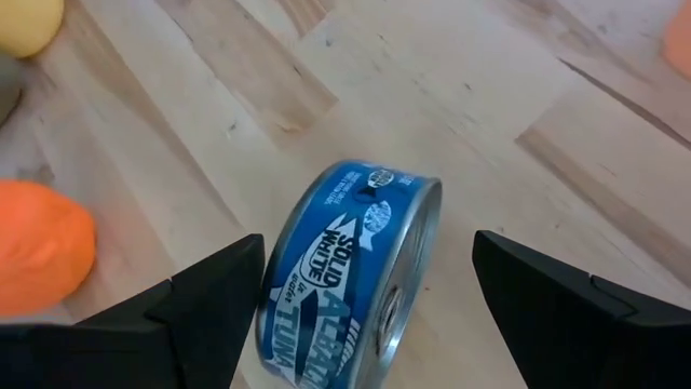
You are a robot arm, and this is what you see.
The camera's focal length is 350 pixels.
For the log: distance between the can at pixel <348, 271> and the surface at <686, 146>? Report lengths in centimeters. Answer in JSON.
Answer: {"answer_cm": 15.7}
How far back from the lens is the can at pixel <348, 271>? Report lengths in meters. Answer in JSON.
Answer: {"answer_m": 0.090}
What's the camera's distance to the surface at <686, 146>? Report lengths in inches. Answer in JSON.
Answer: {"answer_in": 5.7}
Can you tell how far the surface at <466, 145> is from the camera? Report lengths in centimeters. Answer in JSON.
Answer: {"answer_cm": 17.0}
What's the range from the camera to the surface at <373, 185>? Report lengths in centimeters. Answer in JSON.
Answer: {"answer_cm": 10.5}
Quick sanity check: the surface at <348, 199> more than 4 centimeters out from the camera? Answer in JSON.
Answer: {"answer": true}
